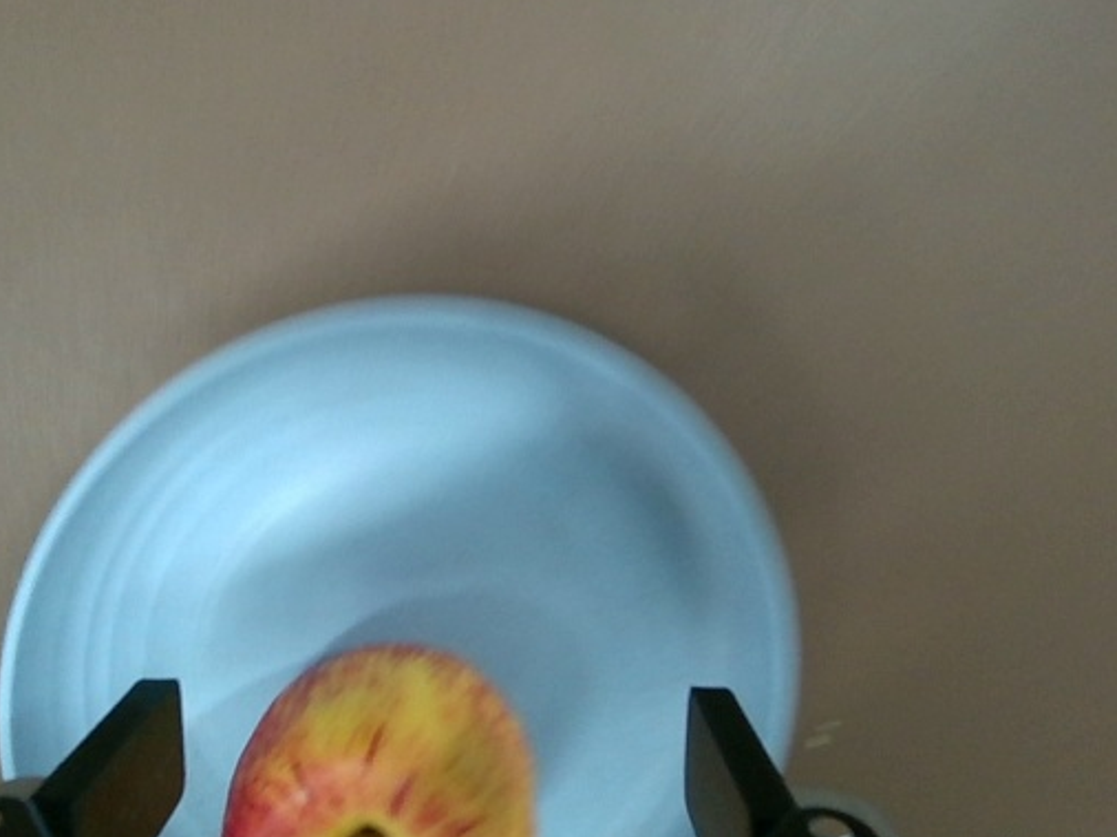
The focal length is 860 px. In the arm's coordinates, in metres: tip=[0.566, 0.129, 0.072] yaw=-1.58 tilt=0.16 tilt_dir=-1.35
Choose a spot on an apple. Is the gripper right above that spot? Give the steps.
Apple: at (376, 789)
Where the gripper would land: (424, 681)
Offset right in the picture ≈ -0.012 m
Offset up in the picture ≈ -0.017 m
Picture right, in the arm's axes = (cos(yaw), sin(yaw)) = (cos(-1.58), sin(-1.58)) = (-0.009, -1.000)
Picture up, in the arm's axes = (-sin(yaw), cos(yaw)) = (1.000, -0.009)
Move = offset right * picture right + offset up * picture up = -0.012 * (-0.009, -1.000) + (-0.017) * (1.000, -0.009) = (-0.017, 0.012) m
Goal = tip + move = (0.566, 0.129) + (-0.017, 0.012) = (0.549, 0.141) m
Distance to move = sqrt((-0.017)^2 + 0.012^2) = 0.021 m
Lined up (within 0.02 m)? 0.021 >= 0.02, so no
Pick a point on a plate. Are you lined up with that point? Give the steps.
Plate: at (394, 471)
Where the gripper would land: (424, 681)
Offset right in the picture ≈ -0.004 m
Offset up in the picture ≈ 0.044 m
Picture right, in the arm's axes = (cos(yaw), sin(yaw)) = (cos(-1.58), sin(-1.58)) = (-0.009, -1.000)
Picture up, in the arm's axes = (-sin(yaw), cos(yaw)) = (1.000, -0.009)
Move = offset right * picture right + offset up * picture up = -0.004 * (-0.009, -1.000) + 0.044 * (1.000, -0.009) = (0.044, 0.004) m
Goal = tip + move = (0.566, 0.129) + (0.044, 0.004) = (0.610, 0.133) m
Distance to move = sqrt(0.044^2 + 0.004^2) = 0.044 m
Lined up (within 0.02 m)? 0.044 >= 0.02, so no
